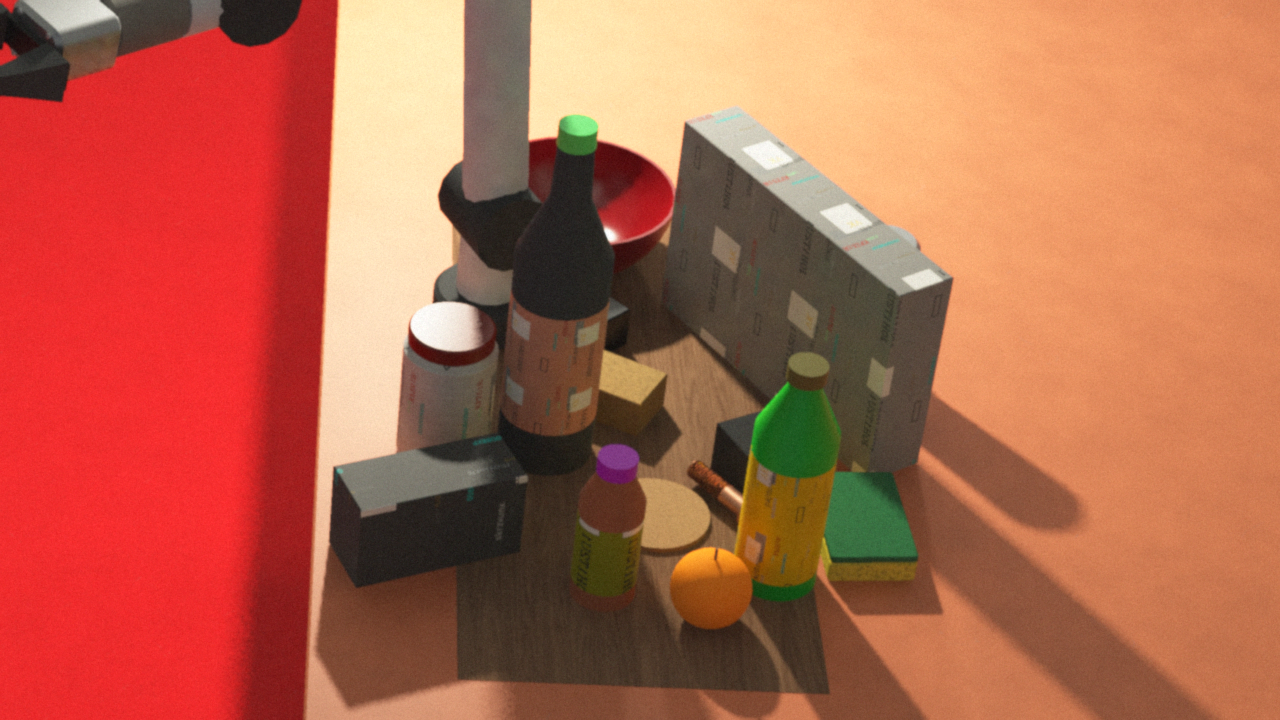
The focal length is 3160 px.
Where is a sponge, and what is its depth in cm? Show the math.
Pixel: (867, 530)
Edges: (825, 526), (909, 526)
Size in the image = 909 − 825 = 84 px
Actual size ≈ 6.6 cm
Depth = focal length × actual size ÷ size in the image = 3160 × 6.6 ÷ 84 = 248.3 cm
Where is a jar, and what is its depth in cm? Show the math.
Pixel: (446, 376)
Edges: (443, 442), (454, 303)
Size in the image = √((454 − 443)² + (442 − 303)²) = 139 px
Actual size ≈ 10.8 cm
Depth = focal length × actual size ÷ size in the image = 3160 × 10.8 ÷ 139 = 245.5 cm
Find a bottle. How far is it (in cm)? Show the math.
Pixel: (558, 316)
Edges: (511, 289), (609, 300)
Size in the image = √((609 − 511)² + (300 − 289)²) = 99 px
Actual size ≈ 7.5 cm
Depth = focal length × actual size ÷ size in the image = 3160 × 7.5 ÷ 99 = 239.4 cm
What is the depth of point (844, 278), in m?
2.457
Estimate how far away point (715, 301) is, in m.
2.615
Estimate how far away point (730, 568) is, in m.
2.323
